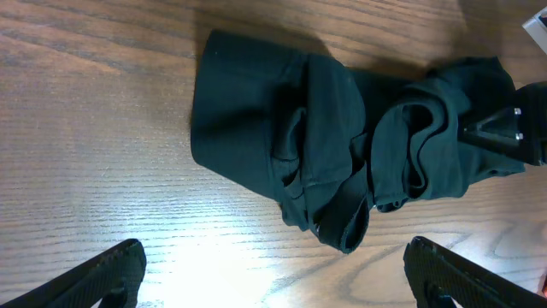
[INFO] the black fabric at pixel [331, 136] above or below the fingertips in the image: Above.
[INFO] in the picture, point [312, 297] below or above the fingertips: Below.
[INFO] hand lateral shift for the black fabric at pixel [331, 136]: Right: 0.04 metres.
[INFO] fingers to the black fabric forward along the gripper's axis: 0.12 metres.
